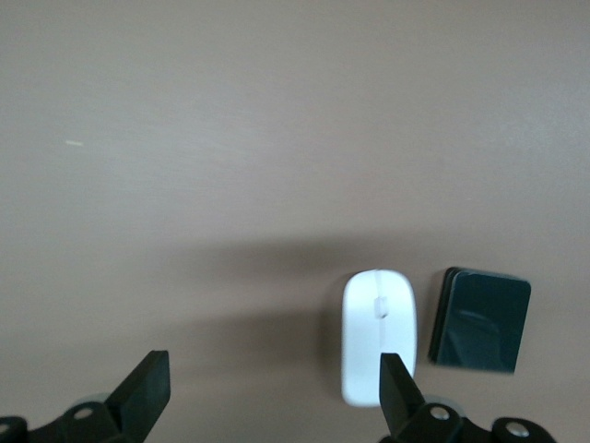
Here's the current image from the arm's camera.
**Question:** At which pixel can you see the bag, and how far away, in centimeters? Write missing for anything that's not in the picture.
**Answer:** missing

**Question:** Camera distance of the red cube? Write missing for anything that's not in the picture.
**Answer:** missing

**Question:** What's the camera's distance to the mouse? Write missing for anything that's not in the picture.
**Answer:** 28.6 cm

